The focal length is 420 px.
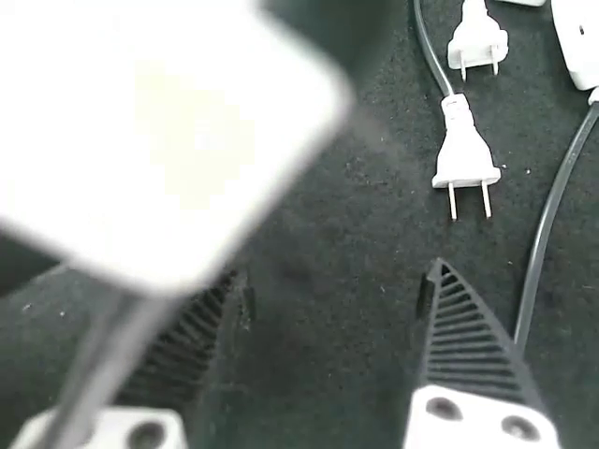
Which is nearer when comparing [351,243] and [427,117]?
[351,243]

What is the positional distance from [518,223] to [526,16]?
0.109 metres

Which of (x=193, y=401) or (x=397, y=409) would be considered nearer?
(x=193, y=401)

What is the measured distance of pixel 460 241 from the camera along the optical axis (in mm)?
170

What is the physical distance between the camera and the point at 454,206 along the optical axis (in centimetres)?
17.2

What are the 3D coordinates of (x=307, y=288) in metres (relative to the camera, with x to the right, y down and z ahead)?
(0.005, 0.026, 0.159)

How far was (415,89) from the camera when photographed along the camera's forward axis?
0.624 ft

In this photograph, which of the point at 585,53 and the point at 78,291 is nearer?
the point at 78,291

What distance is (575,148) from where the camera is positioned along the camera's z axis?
18.4cm

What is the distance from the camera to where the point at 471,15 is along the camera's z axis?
0.197m

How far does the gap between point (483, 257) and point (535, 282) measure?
0.067 ft

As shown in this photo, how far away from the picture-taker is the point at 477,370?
8.9 cm

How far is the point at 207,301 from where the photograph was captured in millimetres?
109

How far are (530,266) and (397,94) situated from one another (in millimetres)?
89

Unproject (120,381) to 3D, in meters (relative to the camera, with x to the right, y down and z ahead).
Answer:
(-0.034, 0.032, 0.084)

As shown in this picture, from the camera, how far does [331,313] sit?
0.157 m

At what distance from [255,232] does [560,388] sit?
12.6 centimetres
